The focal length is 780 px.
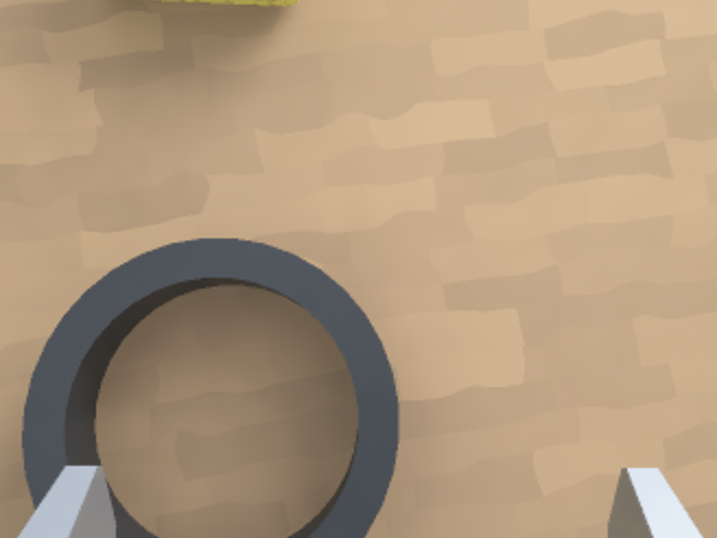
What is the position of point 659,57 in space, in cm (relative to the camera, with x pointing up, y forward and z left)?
(6.7, 24.2, -9.6)

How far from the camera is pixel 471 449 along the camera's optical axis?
9.01 inches

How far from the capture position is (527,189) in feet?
0.778

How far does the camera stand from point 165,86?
24.1 centimetres

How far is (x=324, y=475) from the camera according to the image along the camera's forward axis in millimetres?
228

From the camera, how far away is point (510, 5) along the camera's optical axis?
24.4 centimetres

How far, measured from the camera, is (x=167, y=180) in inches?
9.36

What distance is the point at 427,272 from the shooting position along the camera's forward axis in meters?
0.235

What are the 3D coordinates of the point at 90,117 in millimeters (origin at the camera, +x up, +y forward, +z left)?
(47, 240, 82)

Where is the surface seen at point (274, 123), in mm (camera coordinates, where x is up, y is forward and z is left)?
(45, 240, 26)

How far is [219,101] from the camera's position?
9.46 inches

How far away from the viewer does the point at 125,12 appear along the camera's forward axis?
244mm

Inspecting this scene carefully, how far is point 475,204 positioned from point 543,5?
6.9 cm
